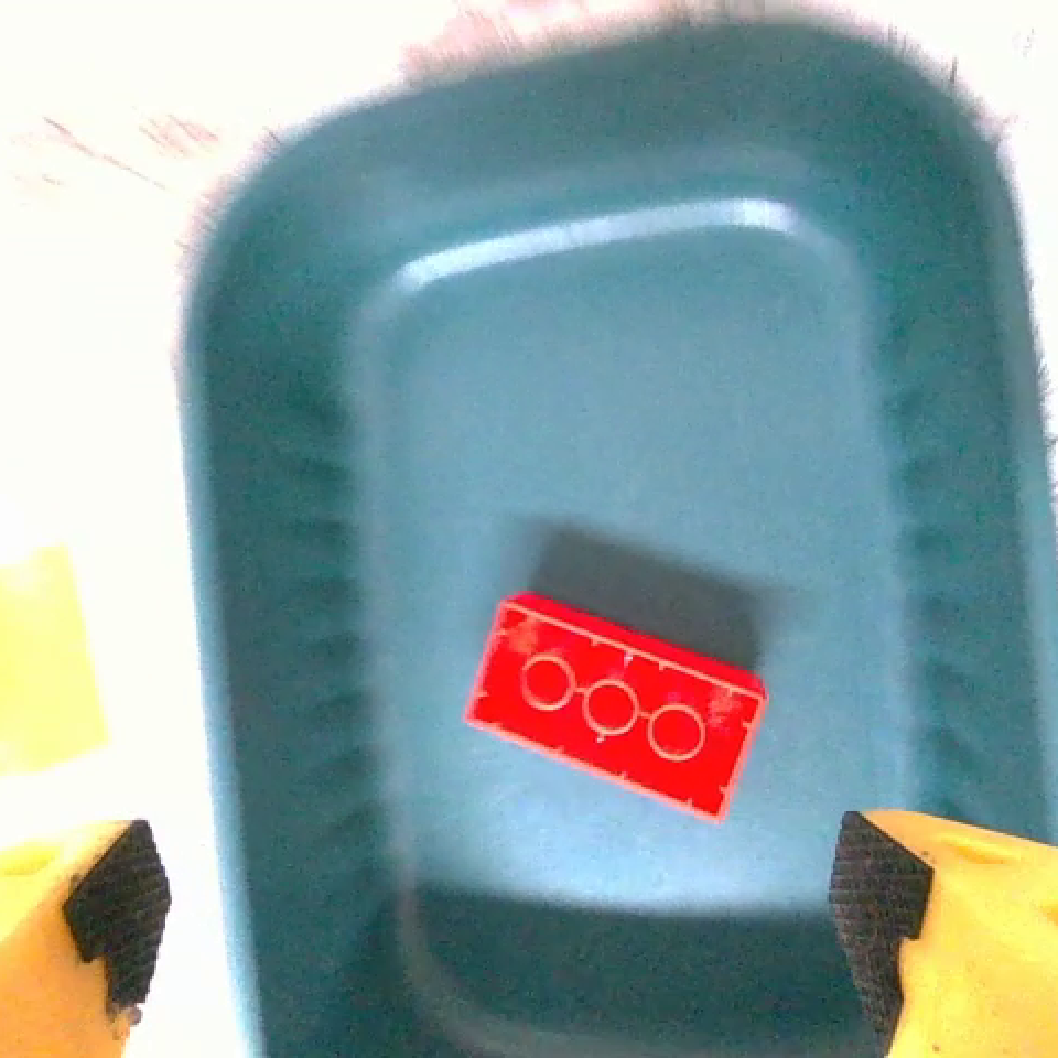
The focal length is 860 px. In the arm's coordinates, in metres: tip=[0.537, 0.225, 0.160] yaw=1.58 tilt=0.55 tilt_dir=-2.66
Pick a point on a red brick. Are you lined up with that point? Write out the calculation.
Red brick: at (616, 706)
Going straight down, the gripper lands at: (621, 699)
Error right in the picture ≈ -0.002 m
Error up in the picture ≈ -0.002 m
Picture right, in the arm's axes = (cos(yaw), sin(yaw)) = (cos(1.58), sin(1.58)) = (-0.009, 1.000)
Picture up, in the arm's axes = (-sin(yaw), cos(yaw)) = (-1.000, -0.009)
Move = error right * picture right + error up * picture up = -0.002 * (-0.009, 1.000) + (-0.002) * (-1.000, -0.009) = (0.002, -0.002) m
Target = tip + move = (0.537, 0.225) + (0.002, -0.002) = (0.539, 0.223) m
Length of the move = sqrt(0.002^2 + (-0.002)^2) = 0.003 m
Lined up (within 0.02 m)? 0.003 < 0.02, so yes
